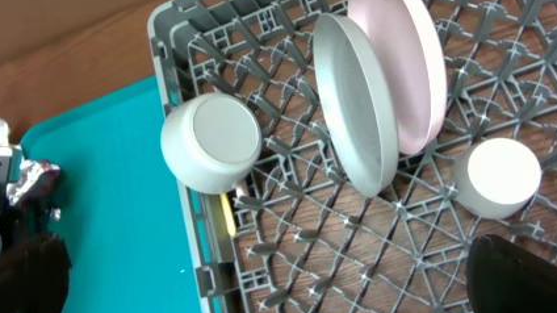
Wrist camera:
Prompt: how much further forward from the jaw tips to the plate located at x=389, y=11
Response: 34.9 centimetres

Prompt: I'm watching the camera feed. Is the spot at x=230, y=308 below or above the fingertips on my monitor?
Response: below

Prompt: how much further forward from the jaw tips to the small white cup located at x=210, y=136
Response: 33.2 centimetres

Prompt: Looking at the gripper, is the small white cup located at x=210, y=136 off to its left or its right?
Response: left

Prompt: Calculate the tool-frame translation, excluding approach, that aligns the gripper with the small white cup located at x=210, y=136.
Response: left: 6.3 centimetres and down: 15.7 centimetres

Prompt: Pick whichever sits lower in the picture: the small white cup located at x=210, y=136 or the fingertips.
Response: the fingertips

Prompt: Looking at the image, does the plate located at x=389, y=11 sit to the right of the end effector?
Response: yes

